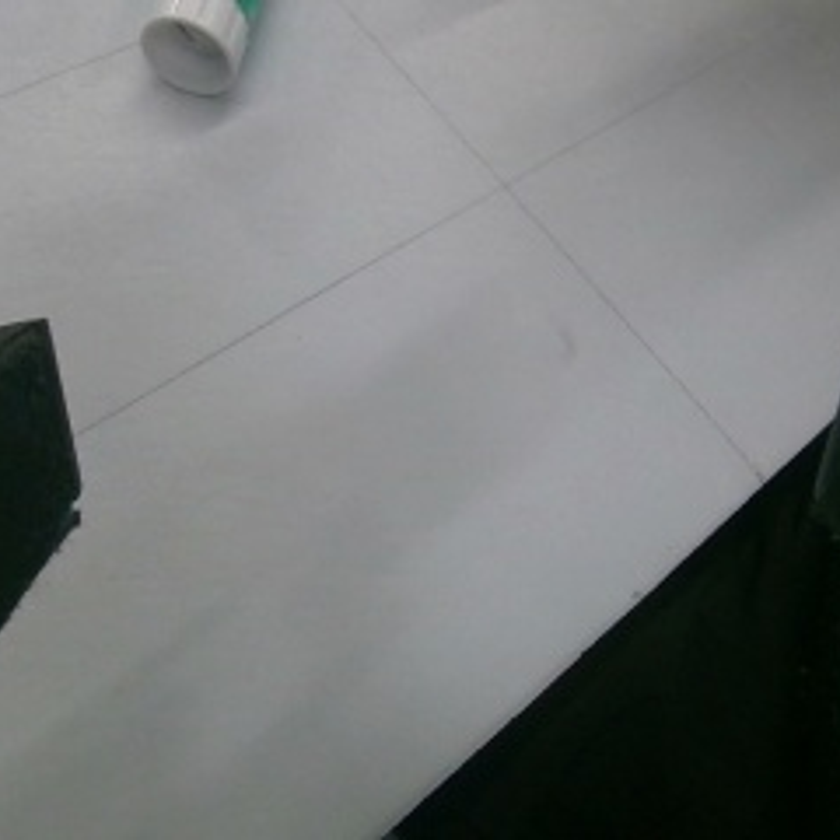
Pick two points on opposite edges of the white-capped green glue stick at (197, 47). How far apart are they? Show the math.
Physical size ≈ 2.7 cm
Opposite edges: (145, 47), (246, 47)
Apparent size = 246 - 145 = 101 px
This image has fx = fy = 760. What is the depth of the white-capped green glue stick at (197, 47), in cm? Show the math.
Distance = focal length × physical size / apparent size = 760 × 2.7 / 101 = 20.3 cm
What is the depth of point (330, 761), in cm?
15.5
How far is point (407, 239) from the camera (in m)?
0.204
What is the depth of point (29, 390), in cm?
7.9
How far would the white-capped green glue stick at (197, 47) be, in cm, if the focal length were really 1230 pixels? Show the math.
Distance = focal length × physical size / apparent size = 1230 × 2.7 / 101 = 32.9 cm
